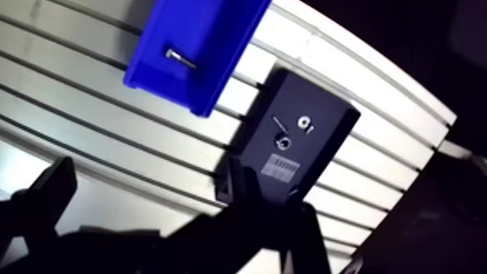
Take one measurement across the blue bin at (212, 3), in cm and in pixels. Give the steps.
Actual span ≈ 10.1 cm
Edges: (151, 14), (239, 57)
Apparent span = √((239 − 151)² + (57 − 14)²) = 98 px
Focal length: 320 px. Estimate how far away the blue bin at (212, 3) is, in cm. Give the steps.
Distance from the camera = focal length × actual span / apparent span = 320 × 10.1 / 98 = 33.0 cm
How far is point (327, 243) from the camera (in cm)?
54.9
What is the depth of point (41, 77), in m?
0.392
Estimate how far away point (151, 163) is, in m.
0.455
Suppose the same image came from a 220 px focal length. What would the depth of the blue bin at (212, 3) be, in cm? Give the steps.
Distance from the camera = focal length × actual span / apparent span = 220 × 10.1 / 98 = 22.7 cm
